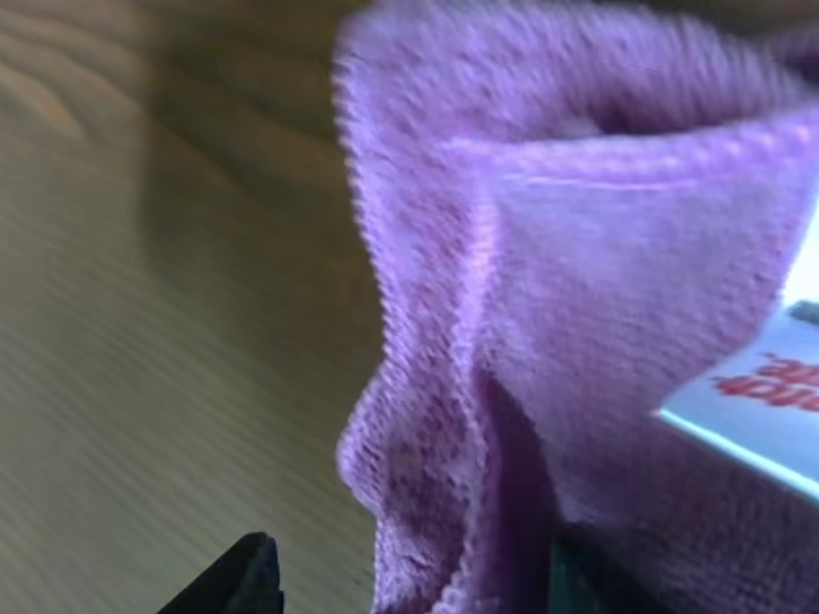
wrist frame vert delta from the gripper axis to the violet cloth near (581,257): Up: 0.040 metres.
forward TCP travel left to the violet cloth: 0.035 metres.
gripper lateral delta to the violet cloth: Right: 0.031 metres.
